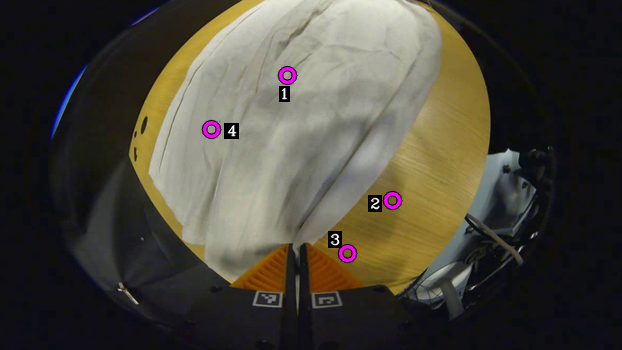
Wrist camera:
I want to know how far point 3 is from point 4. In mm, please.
213
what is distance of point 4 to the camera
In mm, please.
172
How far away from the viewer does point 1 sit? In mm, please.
143
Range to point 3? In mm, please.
137
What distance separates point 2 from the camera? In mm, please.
127
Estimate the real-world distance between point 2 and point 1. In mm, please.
166
